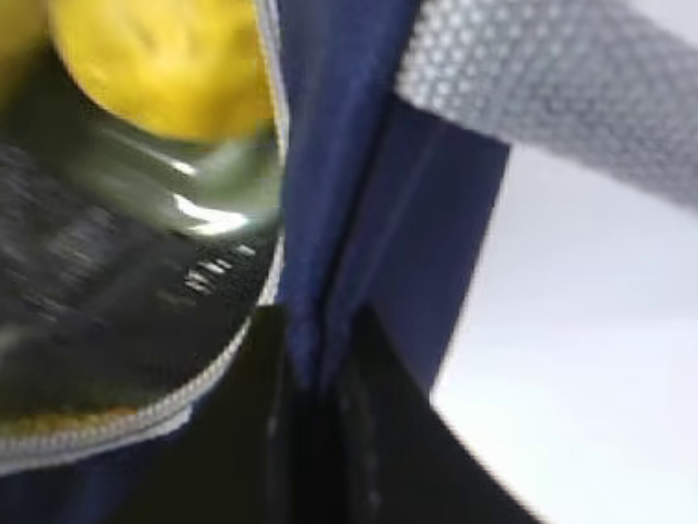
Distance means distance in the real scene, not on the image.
**Question:** How far are the point at <541, 278> and the point at <476, 324> from each other? Roughly is fine.
**Answer:** About 2 centimetres.

**Question:** how far away is the point at <537, 252> from the camera in this shot
Roughly is fine.
**Answer:** The point at <537, 252> sits about 27 centimetres away.

**Question:** Tell me how far into the scene the point at <567, 339> sits, measured from the camera. Roughly is fine.
**Answer:** That's 26 centimetres.

**Question:** The point at <537, 252> is how far from the point at <585, 465>? Roughly is fine.
**Answer:** Straight line: 6 centimetres.

